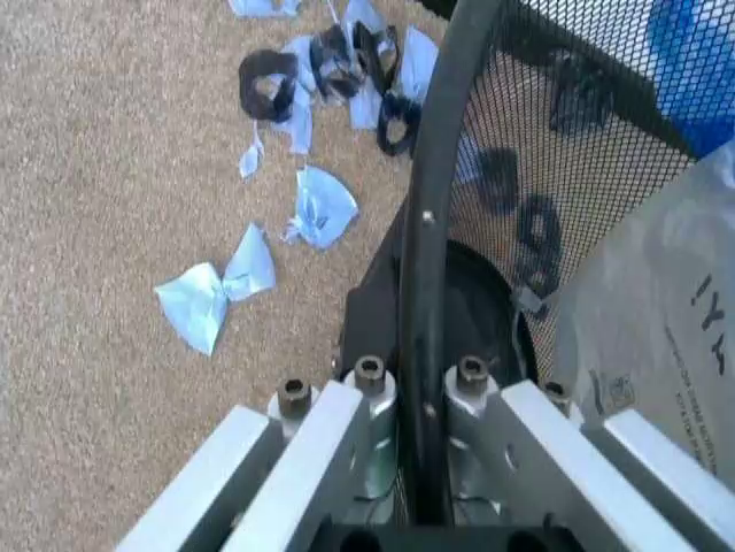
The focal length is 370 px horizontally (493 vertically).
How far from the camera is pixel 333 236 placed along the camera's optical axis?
362 mm

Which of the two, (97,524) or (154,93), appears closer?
(97,524)

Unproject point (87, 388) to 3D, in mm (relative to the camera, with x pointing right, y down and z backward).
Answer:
(-228, 68, -305)

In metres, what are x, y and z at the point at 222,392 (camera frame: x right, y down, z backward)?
(-0.127, 0.077, -0.332)

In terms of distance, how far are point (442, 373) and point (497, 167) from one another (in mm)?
367

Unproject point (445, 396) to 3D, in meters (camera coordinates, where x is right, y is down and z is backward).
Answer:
(0.019, 0.021, -0.090)

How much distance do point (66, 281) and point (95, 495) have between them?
0.134m

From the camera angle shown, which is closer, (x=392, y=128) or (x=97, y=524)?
(x=97, y=524)

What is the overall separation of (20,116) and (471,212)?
0.416 m

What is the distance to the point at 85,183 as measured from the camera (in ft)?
1.037

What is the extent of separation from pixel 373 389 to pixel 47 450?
0.337 metres

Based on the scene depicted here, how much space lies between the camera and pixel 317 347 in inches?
14.00

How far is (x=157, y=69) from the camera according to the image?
33.7cm

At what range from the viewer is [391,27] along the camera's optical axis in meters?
0.387

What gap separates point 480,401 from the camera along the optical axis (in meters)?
0.086

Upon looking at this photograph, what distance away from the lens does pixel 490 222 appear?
412mm

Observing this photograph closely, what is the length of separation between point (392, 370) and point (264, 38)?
1.129 feet

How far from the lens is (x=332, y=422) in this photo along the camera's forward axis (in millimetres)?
74

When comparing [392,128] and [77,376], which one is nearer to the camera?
[77,376]

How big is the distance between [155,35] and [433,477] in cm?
38.2

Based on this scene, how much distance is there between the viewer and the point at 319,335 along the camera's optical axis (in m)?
0.357
